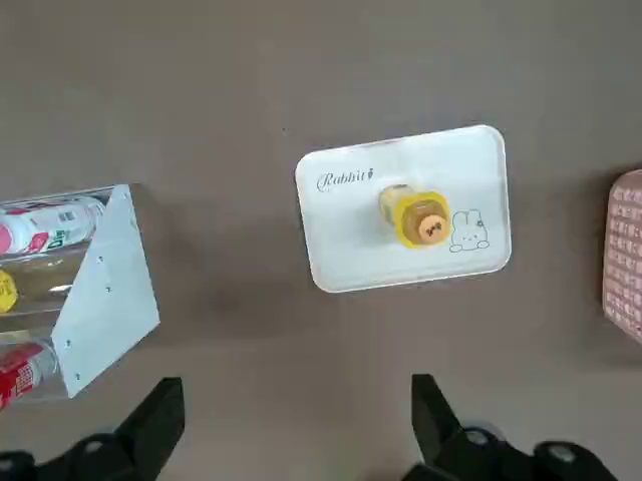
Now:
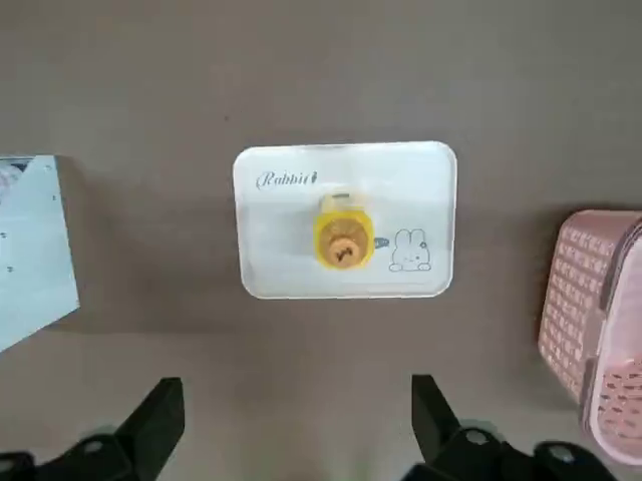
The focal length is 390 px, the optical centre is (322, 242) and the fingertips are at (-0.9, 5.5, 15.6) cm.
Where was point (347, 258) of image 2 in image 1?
[437, 233]
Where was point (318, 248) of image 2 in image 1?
[402, 229]
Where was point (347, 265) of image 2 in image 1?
[434, 240]
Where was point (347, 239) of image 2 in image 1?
[435, 216]
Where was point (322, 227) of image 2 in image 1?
[404, 209]
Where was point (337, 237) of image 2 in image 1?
[424, 215]
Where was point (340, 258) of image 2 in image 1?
[430, 233]
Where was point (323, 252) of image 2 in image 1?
[407, 233]
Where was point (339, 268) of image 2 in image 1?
[421, 246]
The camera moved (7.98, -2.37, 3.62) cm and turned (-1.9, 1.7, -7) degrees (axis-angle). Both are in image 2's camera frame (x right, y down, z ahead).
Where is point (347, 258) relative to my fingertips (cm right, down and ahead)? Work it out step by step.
Same point in image 1: (437, 233)
Lens distortion: small
Corrected for the turn = (437, 233) rotated by (1.9, -1.7, 7) degrees = (426, 233)
Parallax in x = 426 - 347 = 79 px
Pixels from centre = 426 - 322 = 104 px
Depth = (focal length × move right - pixels from centre × move ahead) / parallax = (390 × 7.98 - 104 × 3.62) / 79 = (3112.2 - 376.48) / 79 = 2735.72 / 79 = 34.6 cm
Right of the camera = (x - centre x) × depth / focal length = (347 - 322) × 34.6 / 390 = 2.2 cm
Down from the camera = (y - centre y) × depth / focal length = (258 - 242) × 34.6 / 390 = 1.4 cm
From the fingertips = (right, down, depth) - fingertips = (2.2, 1.4, 34.6) - (-0.9, 5.5, 15.6) = (3.1, -4.1, 19.0) cm
If I closed now, would that point be between the fingertips? no
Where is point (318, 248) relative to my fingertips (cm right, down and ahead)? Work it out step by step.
Same point in image 1: (402, 229)
Lens distortion: small
Corrected for the turn = (402, 229) rotated by (1.9, -1.7, 7) degrees = (392, 225)
Parallax in x = 392 - 318 = 74 px
Pixels from centre = 392 - 322 = 70 px
Depth = (focal length × move right - pixels from centre × move ahead) / parallax = (390 × 7.98 - 70 × 3.62) / 74 = (3112.2 - 253.4) / 74 = 2858.8 / 74 = 38.6 cm
Right of the camera = (x - centre x) × depth / focal length = (318 - 322) × 38.6 / 390 = -0.4 cm
Down from the camera = (y - centre y) × depth / focal length = (248 - 242) × 38.6 / 390 = 0.6 cm
From the fingertips = (right, down, depth) - fingertips = (-0.4, 0.6, 38.6) - (-0.9, 5.5, 15.6) = (0.5, -4.9, 23.0) cm
If I closed now, would that point be between the fingertips? no
